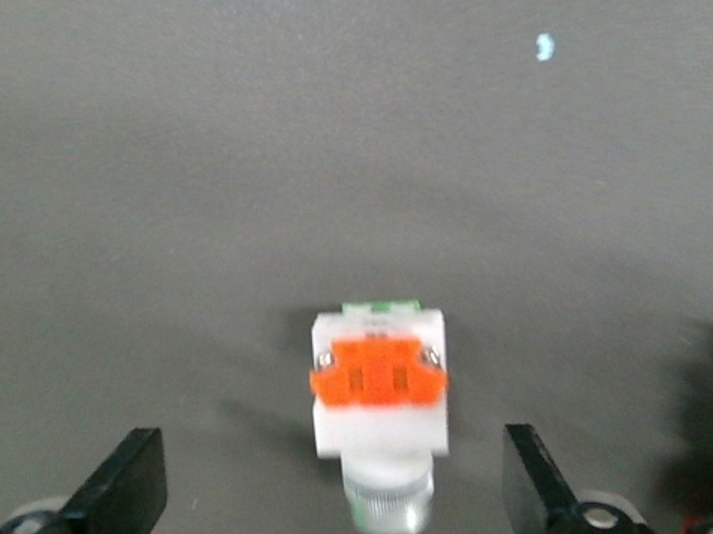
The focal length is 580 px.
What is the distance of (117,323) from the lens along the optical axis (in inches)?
7.48

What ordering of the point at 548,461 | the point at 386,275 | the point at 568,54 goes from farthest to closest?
1. the point at 386,275
2. the point at 568,54
3. the point at 548,461

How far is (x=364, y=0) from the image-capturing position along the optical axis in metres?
0.156

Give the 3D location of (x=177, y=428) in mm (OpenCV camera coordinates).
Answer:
(-60, 54, 199)

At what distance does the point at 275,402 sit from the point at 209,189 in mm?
72

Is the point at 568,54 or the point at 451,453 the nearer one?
the point at 568,54

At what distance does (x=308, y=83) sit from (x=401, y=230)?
0.165ft

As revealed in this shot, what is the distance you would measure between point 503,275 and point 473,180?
30mm

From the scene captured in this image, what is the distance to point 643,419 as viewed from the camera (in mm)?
183

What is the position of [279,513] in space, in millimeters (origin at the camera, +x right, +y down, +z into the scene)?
(-26, 85, 205)

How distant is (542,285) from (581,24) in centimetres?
7.5

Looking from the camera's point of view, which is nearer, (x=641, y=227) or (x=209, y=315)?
(x=641, y=227)

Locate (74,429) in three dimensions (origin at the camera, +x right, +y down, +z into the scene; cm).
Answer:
(-9.6, 5.6, 20.2)

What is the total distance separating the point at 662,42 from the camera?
152mm

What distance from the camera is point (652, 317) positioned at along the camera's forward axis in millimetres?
173

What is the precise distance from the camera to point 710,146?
158mm

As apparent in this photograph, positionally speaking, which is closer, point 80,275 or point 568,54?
point 568,54

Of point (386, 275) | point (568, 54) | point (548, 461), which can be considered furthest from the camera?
point (386, 275)

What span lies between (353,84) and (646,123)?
83 millimetres

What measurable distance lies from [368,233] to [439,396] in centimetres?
5.2

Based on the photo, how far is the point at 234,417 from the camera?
19.6 cm

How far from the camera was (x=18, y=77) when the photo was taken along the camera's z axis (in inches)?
6.72

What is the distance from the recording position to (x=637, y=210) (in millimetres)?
165
